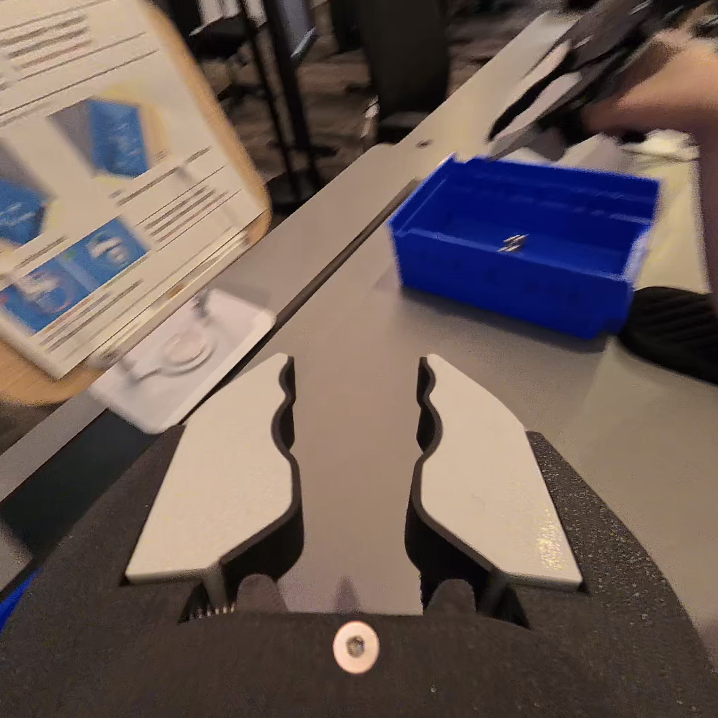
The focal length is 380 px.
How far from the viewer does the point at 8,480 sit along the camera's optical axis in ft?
1.41

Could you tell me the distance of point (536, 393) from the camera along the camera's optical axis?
42.5 centimetres

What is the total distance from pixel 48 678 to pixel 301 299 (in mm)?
551

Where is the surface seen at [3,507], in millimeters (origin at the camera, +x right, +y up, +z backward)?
(-392, -165, -409)

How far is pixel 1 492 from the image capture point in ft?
1.39

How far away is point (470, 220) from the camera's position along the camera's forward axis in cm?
64.6

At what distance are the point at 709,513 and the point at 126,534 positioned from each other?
449 millimetres

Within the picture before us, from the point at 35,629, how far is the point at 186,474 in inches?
1.23

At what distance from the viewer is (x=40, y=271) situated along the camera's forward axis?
31.6 centimetres

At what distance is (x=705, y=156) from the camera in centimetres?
34.1

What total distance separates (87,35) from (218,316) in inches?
12.34

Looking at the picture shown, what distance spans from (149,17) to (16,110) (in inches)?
6.17

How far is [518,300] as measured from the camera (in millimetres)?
475

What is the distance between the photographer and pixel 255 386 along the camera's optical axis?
0.11 metres

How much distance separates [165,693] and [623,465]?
0.43 meters

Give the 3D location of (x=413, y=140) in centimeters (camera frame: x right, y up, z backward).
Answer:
(13.5, 53.3, -96.9)

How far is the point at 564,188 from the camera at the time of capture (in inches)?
21.45

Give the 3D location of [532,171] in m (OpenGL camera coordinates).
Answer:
(0.246, 0.263, -0.554)
